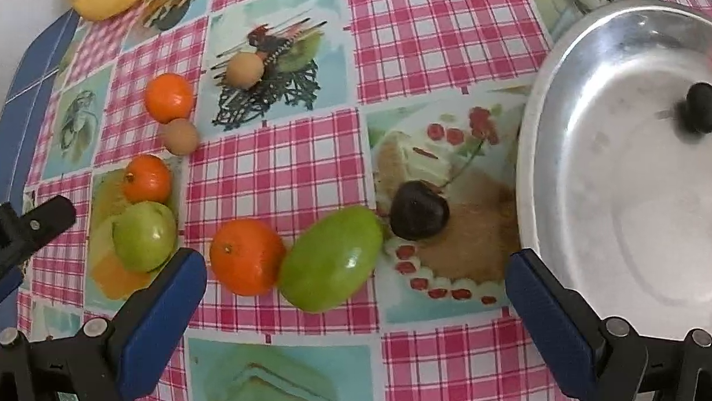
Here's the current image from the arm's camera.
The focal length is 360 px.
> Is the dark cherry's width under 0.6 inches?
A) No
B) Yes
A
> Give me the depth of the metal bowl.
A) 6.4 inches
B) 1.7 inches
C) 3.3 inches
A
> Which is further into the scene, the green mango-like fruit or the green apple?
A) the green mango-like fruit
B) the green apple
B
